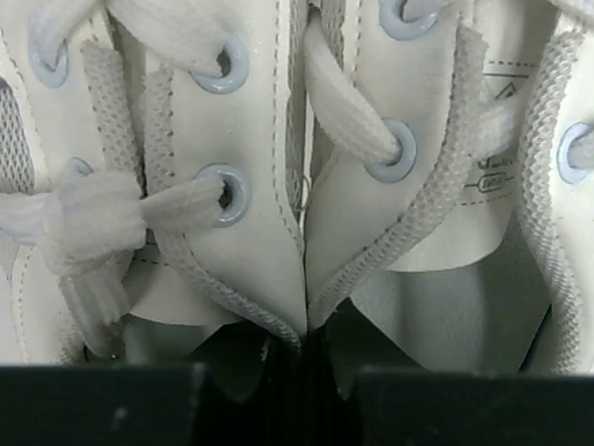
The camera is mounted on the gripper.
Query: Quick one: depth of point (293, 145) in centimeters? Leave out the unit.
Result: 9.0
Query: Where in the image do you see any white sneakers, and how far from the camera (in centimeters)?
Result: (215, 89), 8.3cm
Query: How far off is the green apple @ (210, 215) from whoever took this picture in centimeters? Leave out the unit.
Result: not in view
